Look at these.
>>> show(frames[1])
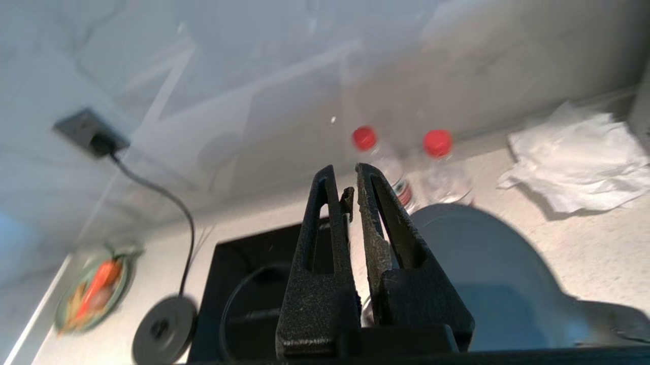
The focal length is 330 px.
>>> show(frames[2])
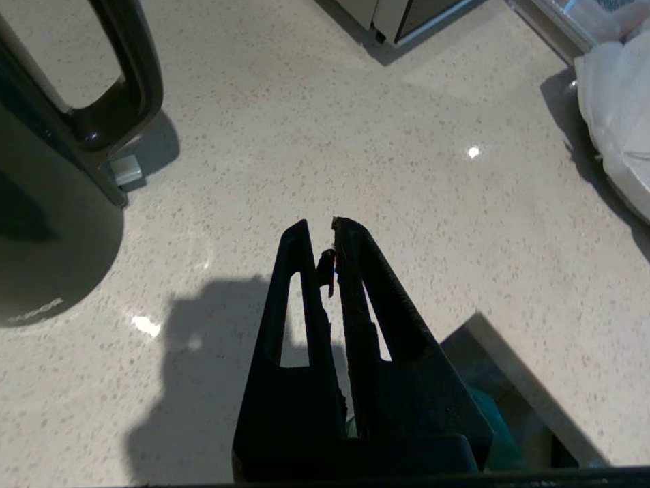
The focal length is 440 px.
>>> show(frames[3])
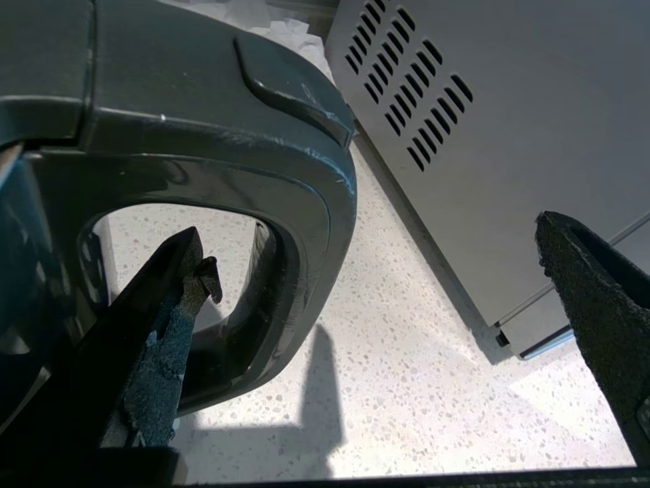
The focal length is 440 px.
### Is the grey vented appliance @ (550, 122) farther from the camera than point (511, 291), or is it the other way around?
point (511, 291)

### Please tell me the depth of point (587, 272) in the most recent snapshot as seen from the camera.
roughly 9.5cm

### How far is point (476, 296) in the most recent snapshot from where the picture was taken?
roughly 31.7cm

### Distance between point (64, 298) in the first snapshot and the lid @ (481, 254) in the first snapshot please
roughly 98.0cm

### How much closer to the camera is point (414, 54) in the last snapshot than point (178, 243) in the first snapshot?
45.9cm

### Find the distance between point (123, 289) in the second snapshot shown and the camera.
roughly 28.5cm

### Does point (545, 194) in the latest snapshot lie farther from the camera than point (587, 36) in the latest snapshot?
yes

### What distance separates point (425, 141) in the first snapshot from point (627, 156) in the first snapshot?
roughly 30.8cm

